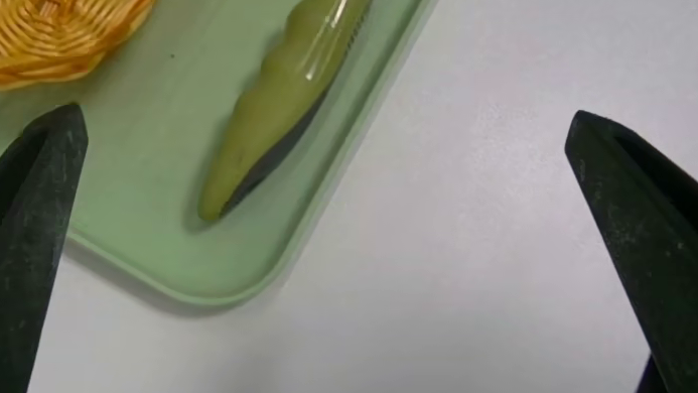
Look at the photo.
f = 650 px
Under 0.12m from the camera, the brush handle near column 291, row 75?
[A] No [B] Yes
A
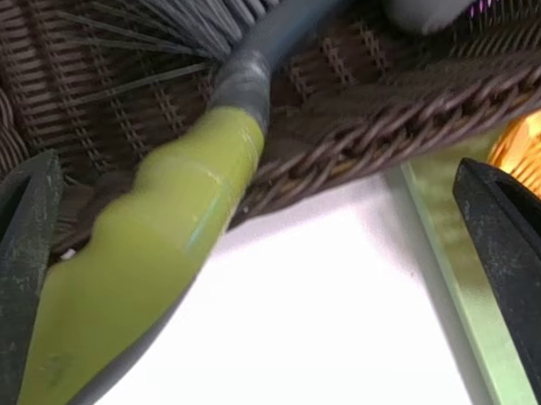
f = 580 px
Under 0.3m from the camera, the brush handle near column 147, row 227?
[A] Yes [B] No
A
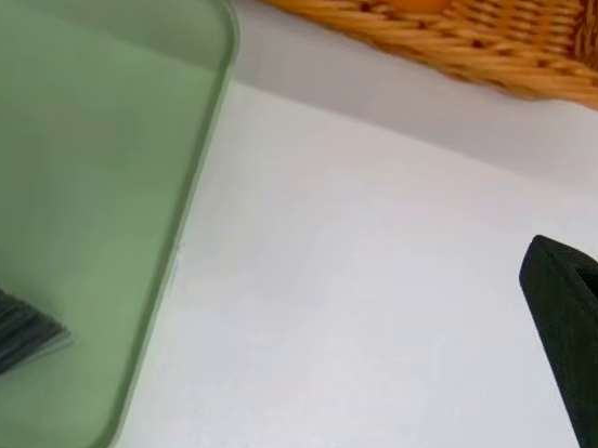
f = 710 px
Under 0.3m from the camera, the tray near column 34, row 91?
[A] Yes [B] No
B
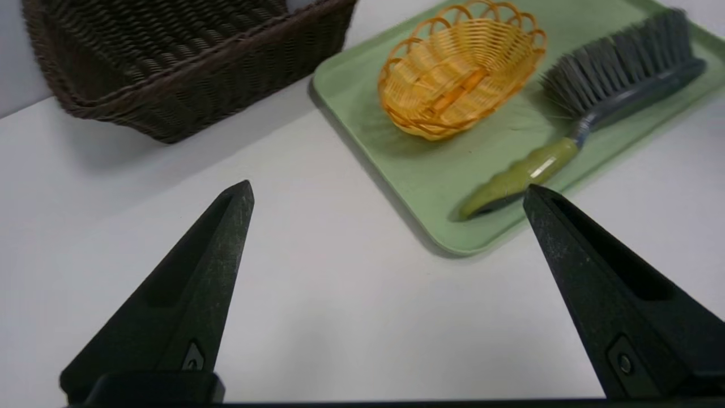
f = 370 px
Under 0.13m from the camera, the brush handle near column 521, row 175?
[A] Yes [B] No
B
